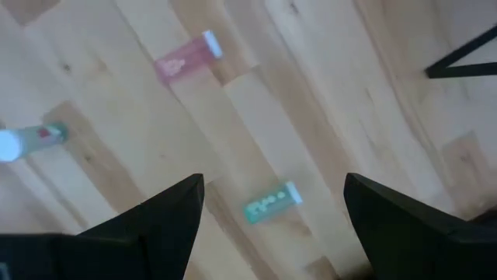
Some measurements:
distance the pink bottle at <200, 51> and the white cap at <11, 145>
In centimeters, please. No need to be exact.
Approx. 18 cm
